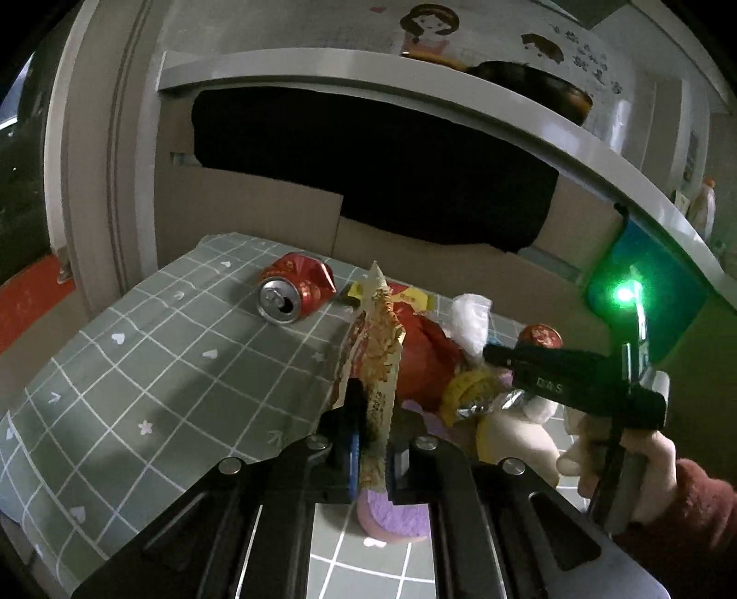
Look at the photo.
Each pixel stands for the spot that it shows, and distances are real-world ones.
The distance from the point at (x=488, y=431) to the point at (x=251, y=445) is 19.4 centimeters.
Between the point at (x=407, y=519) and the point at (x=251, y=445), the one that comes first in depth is the point at (x=407, y=519).
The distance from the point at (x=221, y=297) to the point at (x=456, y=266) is 34.6 centimeters.
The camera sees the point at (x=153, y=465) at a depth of 13.0 centimeters.
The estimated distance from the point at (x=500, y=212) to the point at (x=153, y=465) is 48.1 centimeters.
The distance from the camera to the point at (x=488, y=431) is 21.8 centimeters.
